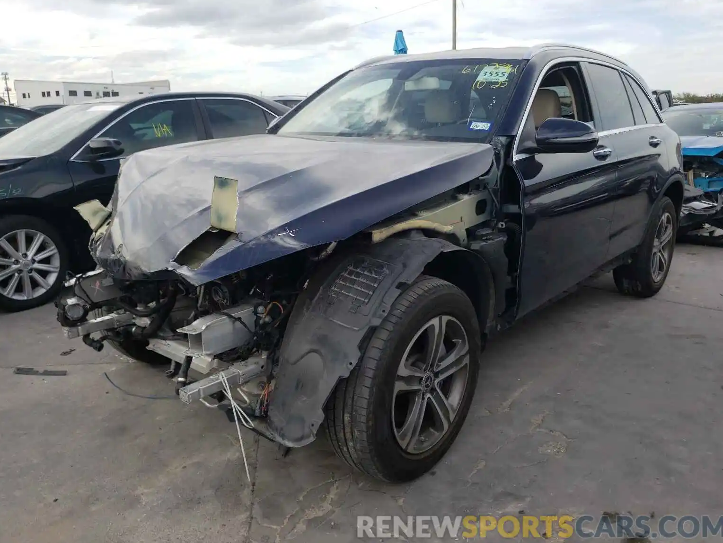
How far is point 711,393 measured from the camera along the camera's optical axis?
130 inches

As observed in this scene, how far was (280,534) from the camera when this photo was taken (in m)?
2.24

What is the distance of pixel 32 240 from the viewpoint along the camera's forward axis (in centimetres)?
477

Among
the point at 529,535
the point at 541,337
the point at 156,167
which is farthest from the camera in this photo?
the point at 541,337

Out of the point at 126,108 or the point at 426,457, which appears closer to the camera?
the point at 426,457

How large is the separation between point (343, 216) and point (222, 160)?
0.84 meters

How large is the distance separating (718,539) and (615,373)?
4.76 ft

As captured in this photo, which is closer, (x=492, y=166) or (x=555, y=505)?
(x=555, y=505)

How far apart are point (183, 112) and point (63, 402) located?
3.25 metres

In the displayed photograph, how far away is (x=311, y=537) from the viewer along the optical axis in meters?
2.22

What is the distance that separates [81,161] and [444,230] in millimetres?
3639

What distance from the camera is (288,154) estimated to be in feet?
9.01

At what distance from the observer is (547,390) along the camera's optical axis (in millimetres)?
3365

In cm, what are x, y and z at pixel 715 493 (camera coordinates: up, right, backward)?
(-94, 151, -244)

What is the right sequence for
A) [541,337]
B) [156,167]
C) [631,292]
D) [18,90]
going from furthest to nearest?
[18,90] > [631,292] > [541,337] > [156,167]

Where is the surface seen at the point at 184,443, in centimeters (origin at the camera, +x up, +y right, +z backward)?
(-85, -87, -286)

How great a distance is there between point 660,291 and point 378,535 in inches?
161

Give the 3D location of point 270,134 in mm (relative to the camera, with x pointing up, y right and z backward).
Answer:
(919, -608, -3889)

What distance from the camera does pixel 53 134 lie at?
203 inches

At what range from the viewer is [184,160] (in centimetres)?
279

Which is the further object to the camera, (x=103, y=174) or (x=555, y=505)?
(x=103, y=174)

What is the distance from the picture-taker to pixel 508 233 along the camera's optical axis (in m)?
3.01

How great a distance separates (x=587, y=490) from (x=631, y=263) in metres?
2.75
